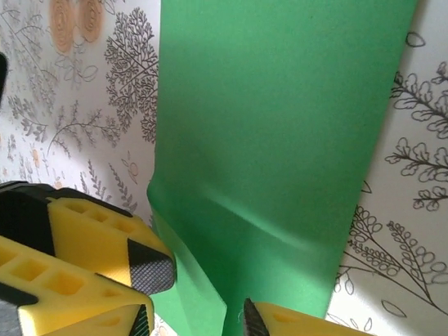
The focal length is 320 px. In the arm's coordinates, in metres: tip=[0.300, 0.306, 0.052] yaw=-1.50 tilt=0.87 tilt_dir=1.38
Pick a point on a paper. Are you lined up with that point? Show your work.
Paper: pixel (280, 106)
Going straight down, the gripper lands at: (275, 273)
Offset right in the picture ≈ 0.000 m
Offset up in the picture ≈ 0.060 m
Picture right, in the arm's axes = (cos(yaw), sin(yaw)) = (cos(-1.50), sin(-1.50)) = (0.071, -0.997)
Picture up, in the arm's axes = (-sin(yaw), cos(yaw)) = (0.997, 0.071)
Move = offset right * picture right + offset up * picture up = 0.000 * (0.071, -0.997) + 0.060 * (0.997, 0.071) = (0.060, 0.004) m
Goal = tip + move = (0.300, 0.306) + (0.060, 0.004) = (0.360, 0.310) m
Distance to move = sqrt(0.060^2 + 0.004^2) = 0.060 m
Lined up (within 0.02 m)? 0.060 >= 0.02, so no
